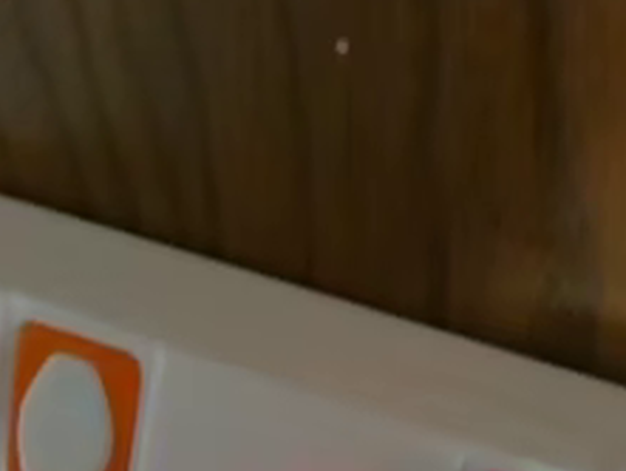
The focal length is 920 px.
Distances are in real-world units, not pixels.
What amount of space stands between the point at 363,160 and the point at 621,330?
0.112 feet

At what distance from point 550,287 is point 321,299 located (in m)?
0.027

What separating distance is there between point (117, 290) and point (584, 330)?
2.12 inches

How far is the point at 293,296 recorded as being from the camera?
0.359ft

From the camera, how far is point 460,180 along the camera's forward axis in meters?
0.098

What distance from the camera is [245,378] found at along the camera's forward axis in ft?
0.331

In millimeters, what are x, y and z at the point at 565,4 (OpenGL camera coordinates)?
(23, 21, -84)

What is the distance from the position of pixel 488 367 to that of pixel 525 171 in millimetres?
22

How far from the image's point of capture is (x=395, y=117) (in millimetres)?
99

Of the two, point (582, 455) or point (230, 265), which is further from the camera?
point (230, 265)

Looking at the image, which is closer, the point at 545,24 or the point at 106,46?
the point at 545,24

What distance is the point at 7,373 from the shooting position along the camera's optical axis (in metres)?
0.113

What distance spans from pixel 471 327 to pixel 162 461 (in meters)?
0.038

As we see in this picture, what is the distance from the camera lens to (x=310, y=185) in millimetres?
108

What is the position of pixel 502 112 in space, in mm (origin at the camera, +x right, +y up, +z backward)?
(19, 12, -92)

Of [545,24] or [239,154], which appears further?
[239,154]

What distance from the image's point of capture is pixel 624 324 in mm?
98

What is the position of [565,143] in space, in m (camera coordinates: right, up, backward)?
(0.025, 0.009, -0.091)

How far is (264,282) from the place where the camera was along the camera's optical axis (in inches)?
4.38

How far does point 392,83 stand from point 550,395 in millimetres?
37

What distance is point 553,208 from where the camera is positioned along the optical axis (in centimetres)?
9.5
